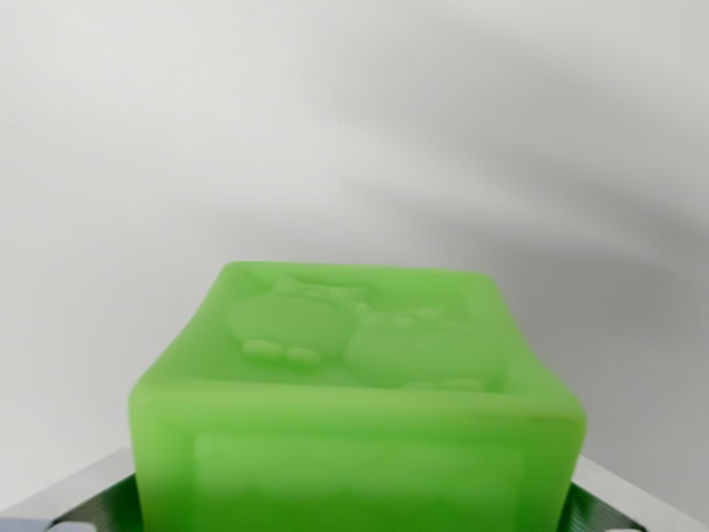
Query: If I drew a straight line from the surface at [178, 308] to the surface at [351, 402], how long would it be? (in meters) Leave out the unit.
Result: 0.196
Query: The surface at [631, 320] closer than 0.5m to the lens?
Result: yes
Query: Depth of the surface at [301, 39] from the viewer? (in meters) Leave out the unit.
Result: 0.221
Query: Can you tell me which is farther away, the surface at [90, 107] or the surface at [567, 423]?
Result: surface at [90, 107]
Query: Check if the surface at [178, 308] is closer to camera than the surface at [396, 305].
Result: no
Query: So how far is the surface at [567, 423] from the surface at [396, 305]? (in meters) Leave out the unit.
Result: 0.034
